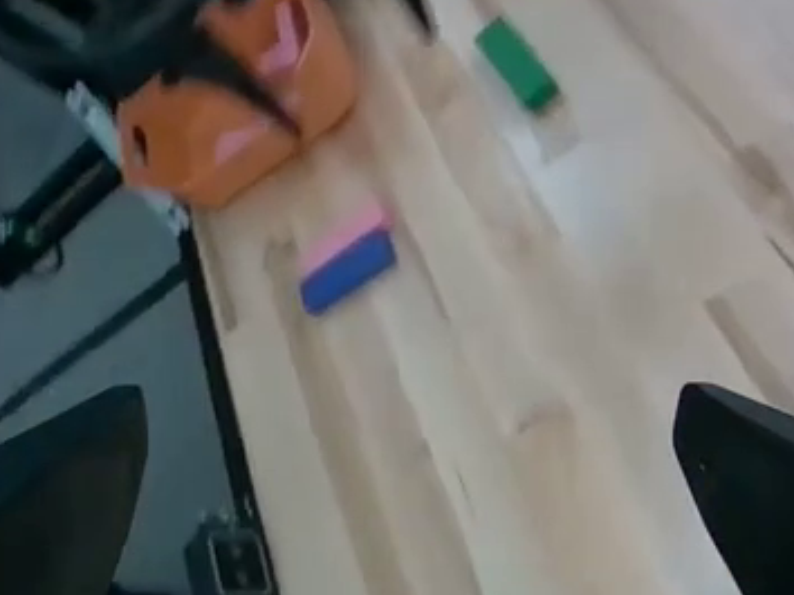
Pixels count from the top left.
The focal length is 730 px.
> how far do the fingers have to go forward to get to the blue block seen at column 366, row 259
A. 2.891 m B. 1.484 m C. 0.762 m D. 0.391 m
D
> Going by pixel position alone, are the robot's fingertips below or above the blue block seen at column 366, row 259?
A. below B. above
A
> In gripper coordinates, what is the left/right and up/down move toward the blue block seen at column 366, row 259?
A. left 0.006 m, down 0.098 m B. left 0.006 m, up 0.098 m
A
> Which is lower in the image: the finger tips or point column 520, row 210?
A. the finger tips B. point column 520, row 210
A
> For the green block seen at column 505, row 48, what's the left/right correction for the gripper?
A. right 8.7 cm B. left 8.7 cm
A
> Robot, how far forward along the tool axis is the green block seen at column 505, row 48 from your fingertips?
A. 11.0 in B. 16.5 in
B
